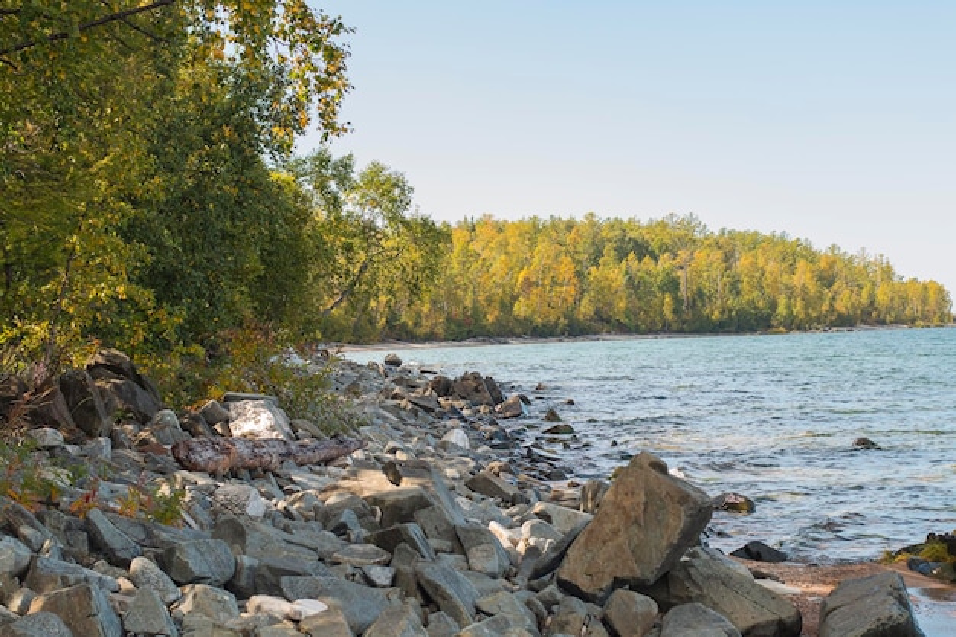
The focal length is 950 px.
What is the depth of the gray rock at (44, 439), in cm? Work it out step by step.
Endpoints: (30, 438), (63, 438)
Physical size ≈ 35.2 cm
Size in pixels = 63 - 30 = 33 px
Distance from the camera = focal length × physical size / size in pixels = 950 × 35.2 / 33 = 1013.3 cm
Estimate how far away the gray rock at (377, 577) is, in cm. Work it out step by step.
Endpoints: (361, 571), (394, 573)
Physical size ≈ 27.8 cm
Size in pixels = √((394 - 361)² + (573 - 571)²) = 33 px
Distance from the camera = focal length × physical size / size in pixels = 950 × 27.8 / 33 = 800.3 cm
